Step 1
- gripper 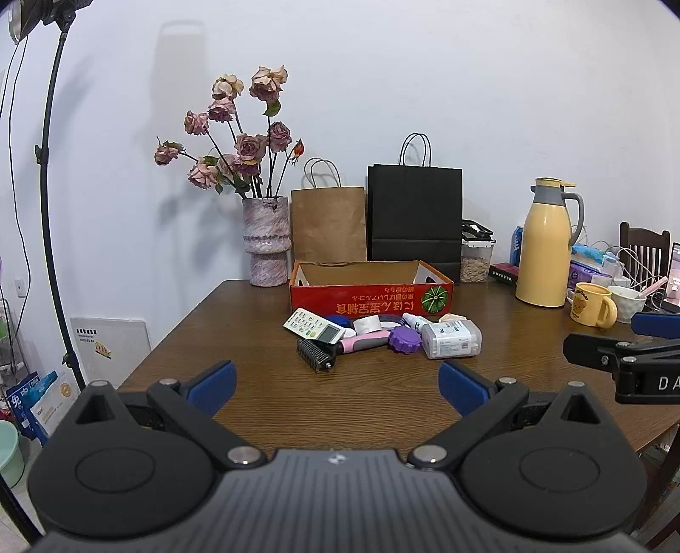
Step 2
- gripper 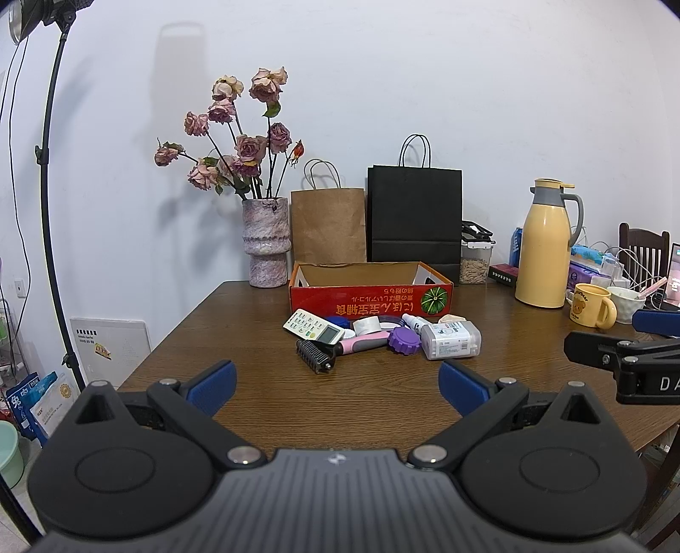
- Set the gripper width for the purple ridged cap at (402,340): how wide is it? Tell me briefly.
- Somewhere near 0.052 meters.
